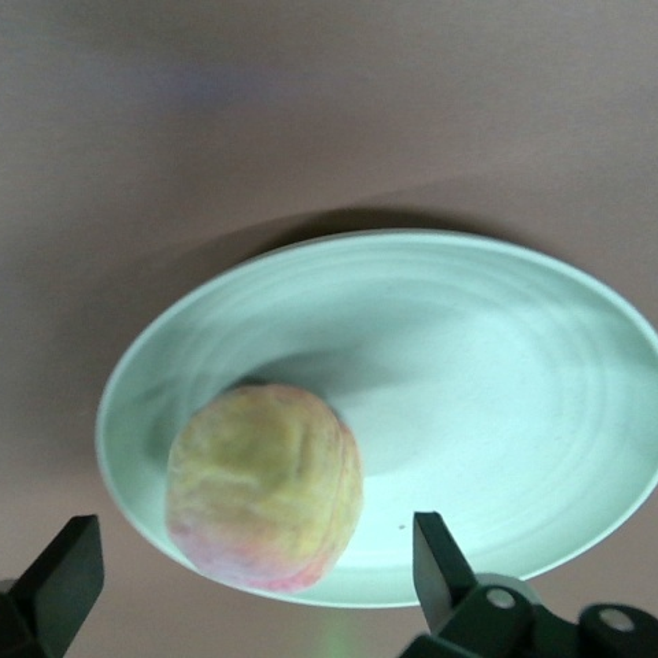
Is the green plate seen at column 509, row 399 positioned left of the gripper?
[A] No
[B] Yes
A
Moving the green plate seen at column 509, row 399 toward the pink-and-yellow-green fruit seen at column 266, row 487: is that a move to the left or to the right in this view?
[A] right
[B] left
B
